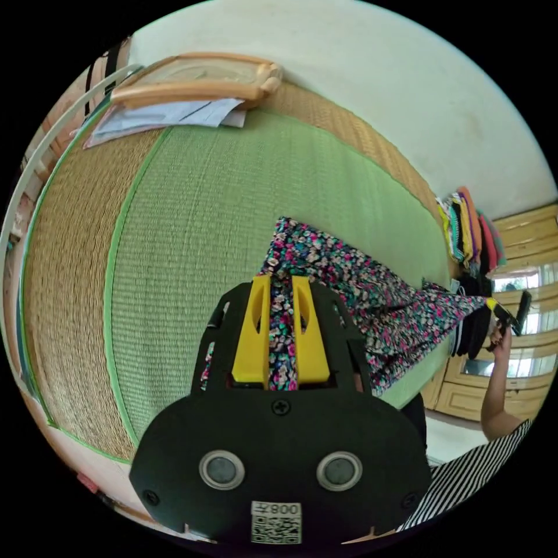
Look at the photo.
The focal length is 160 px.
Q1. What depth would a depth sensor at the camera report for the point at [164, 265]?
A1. 16.5 cm.

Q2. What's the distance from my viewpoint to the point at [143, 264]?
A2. 15.4 cm.

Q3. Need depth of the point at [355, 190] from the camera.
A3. 30.9 cm.

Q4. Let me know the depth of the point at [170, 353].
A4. 15.6 cm.

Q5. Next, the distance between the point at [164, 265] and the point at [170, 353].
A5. 10.4 cm.

